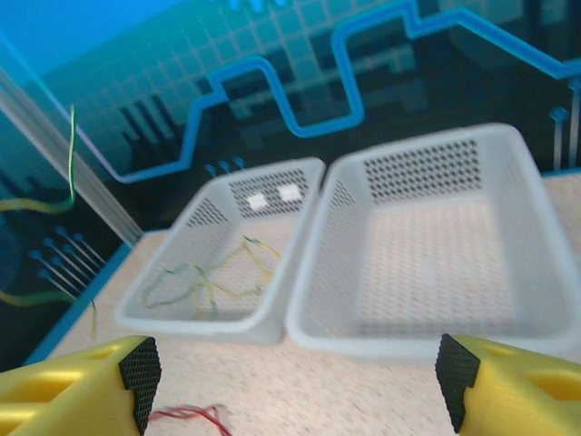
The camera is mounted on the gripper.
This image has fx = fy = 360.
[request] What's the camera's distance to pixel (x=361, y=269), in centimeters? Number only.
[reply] 51.9
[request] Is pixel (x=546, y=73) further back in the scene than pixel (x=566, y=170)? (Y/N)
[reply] N
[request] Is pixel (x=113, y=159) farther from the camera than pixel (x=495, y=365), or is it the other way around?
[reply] pixel (x=113, y=159)
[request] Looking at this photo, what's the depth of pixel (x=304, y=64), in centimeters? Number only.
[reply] 53.9
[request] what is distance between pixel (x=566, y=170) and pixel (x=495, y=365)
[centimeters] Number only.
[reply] 60.3
